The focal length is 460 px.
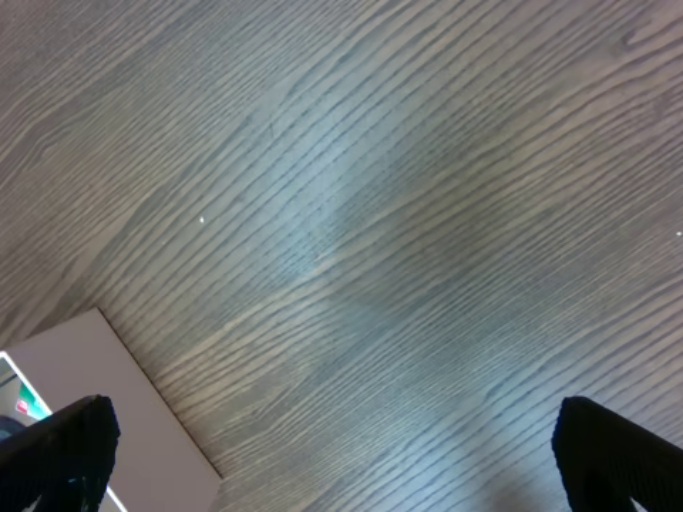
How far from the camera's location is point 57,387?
30.3cm

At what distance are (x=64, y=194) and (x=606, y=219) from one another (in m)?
0.424

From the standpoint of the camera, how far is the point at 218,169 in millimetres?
357

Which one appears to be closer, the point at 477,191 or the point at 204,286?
the point at 477,191

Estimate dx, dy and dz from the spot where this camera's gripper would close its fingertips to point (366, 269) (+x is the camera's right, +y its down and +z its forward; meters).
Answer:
(0.022, -0.024, 0.268)

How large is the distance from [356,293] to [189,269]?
0.137 metres

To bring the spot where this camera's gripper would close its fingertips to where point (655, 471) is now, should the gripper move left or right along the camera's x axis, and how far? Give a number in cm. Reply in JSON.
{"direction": "right", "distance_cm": 4.8}

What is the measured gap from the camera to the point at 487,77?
0.333 meters

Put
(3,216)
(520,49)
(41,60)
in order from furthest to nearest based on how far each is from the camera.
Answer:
(3,216) → (41,60) → (520,49)

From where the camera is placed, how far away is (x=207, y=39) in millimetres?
342

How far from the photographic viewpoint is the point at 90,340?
354mm

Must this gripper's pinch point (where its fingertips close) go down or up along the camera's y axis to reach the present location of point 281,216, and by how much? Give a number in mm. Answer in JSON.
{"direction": "up", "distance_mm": 65}

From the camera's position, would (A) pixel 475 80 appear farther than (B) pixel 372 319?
No

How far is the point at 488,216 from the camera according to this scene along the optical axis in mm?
349

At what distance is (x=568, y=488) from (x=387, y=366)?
11.27 inches

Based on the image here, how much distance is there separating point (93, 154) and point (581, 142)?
0.373 meters

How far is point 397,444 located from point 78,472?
0.339 m

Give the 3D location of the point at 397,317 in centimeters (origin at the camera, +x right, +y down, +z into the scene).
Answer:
(4.4, 4.9, 36.7)

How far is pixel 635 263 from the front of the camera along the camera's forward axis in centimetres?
34.7

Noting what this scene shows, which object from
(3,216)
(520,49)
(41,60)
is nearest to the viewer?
(520,49)

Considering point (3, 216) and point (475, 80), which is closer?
point (475, 80)

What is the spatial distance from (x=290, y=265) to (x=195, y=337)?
10.3 centimetres

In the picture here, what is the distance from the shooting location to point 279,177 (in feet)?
1.166

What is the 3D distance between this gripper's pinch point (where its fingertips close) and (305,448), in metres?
0.325

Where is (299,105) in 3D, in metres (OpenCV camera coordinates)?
(-0.032, -0.113, 0.345)

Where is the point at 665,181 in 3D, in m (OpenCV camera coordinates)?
(0.233, -0.054, 0.336)

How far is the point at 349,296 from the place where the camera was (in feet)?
1.205
